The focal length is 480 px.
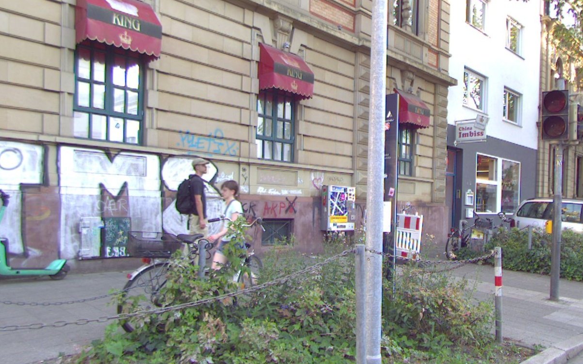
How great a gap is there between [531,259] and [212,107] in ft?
23.6

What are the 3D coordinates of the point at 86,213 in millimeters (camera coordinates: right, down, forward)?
(-3132, 476, 7768)

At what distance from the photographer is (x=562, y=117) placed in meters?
7.06

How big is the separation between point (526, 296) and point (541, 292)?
20.5 inches

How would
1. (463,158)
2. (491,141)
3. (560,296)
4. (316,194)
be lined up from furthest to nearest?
1. (491,141)
2. (463,158)
3. (316,194)
4. (560,296)

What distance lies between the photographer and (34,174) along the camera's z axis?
7466mm

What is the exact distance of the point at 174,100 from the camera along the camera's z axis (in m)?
8.93

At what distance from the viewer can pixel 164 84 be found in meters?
8.85

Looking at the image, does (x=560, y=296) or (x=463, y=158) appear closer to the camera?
(x=560, y=296)

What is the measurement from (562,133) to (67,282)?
750cm

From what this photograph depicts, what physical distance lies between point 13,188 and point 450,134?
500 inches

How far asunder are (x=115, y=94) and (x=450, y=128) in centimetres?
1111

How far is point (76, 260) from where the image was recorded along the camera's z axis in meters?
7.71

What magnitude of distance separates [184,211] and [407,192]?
8.04 meters

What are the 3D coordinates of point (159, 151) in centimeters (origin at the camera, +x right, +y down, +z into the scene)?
(-226, -50, 869)

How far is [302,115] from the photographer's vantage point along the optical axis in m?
11.1

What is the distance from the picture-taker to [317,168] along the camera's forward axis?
11369 mm

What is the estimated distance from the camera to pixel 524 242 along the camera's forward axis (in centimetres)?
989

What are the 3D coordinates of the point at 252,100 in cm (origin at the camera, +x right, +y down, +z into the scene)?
(-78, -161, 1013)

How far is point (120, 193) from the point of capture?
818 centimetres

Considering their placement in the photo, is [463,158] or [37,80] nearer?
[37,80]

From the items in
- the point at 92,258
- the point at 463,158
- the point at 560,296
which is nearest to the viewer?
the point at 560,296

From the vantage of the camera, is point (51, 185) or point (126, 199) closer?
point (51, 185)
